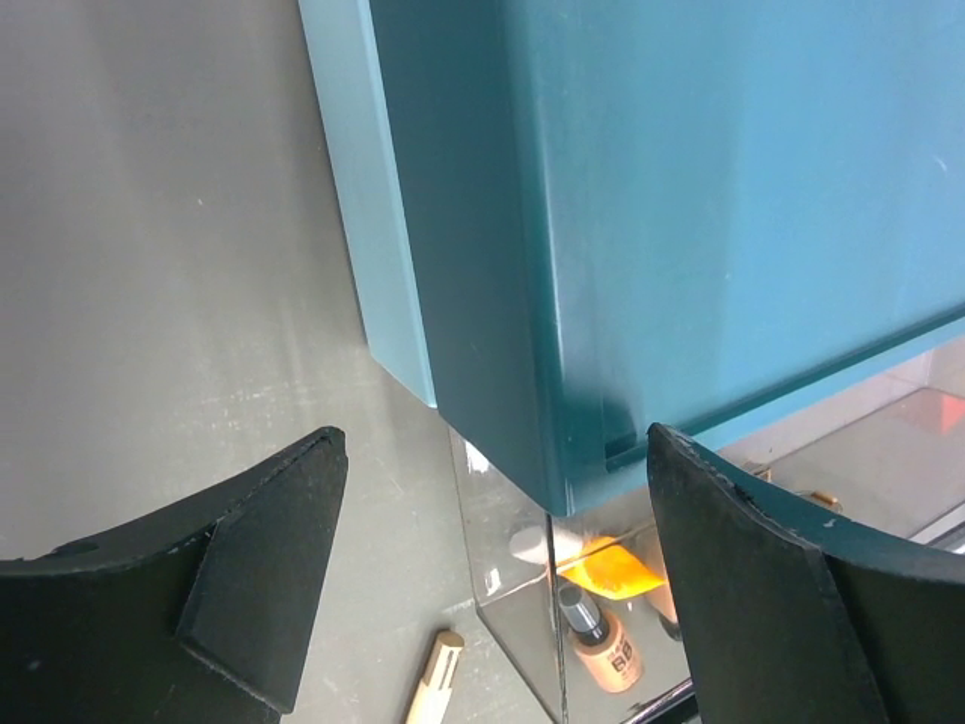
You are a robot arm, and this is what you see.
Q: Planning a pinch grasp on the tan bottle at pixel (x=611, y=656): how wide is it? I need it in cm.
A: 3.4 centimetres
